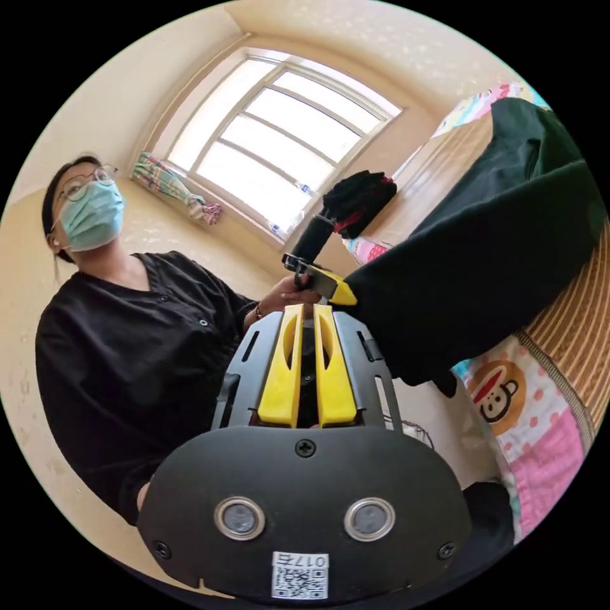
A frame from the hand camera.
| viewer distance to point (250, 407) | 0.061 m. |
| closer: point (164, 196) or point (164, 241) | Point (164, 241). |
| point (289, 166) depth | 1.375 m. |
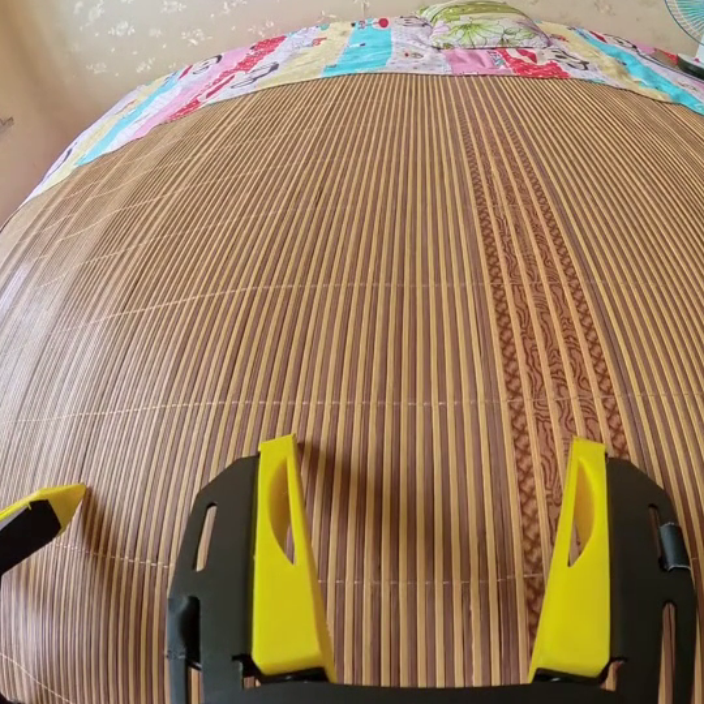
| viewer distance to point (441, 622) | 0.096 m. |
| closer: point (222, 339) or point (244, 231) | Point (222, 339). |
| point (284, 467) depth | 0.103 m. |
